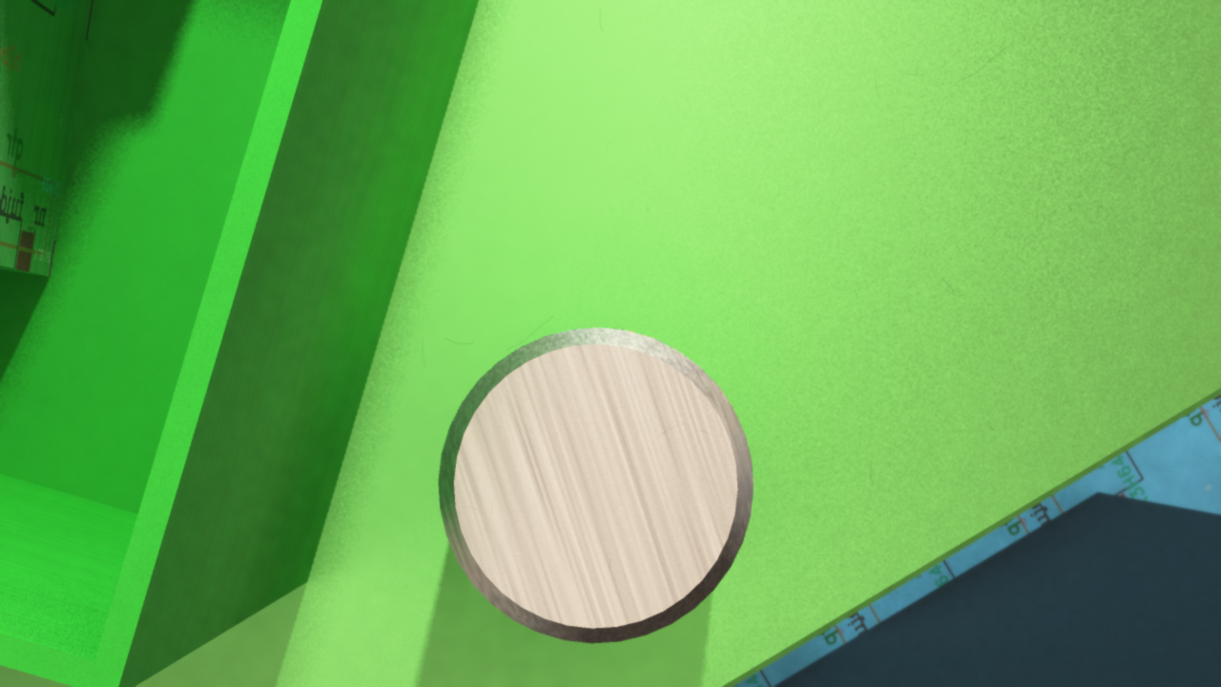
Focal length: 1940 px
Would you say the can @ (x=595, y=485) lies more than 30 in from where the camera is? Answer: Nope.
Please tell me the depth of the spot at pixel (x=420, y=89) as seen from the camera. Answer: About 20 in.
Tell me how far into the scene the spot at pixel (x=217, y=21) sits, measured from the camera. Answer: About 22 in.
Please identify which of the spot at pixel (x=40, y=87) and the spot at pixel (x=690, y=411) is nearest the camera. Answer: The spot at pixel (x=690, y=411).
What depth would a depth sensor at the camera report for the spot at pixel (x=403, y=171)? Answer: About 20 in.
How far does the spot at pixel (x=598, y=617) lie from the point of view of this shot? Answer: About 18 in.
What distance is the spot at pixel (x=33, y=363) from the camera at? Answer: About 22 in.
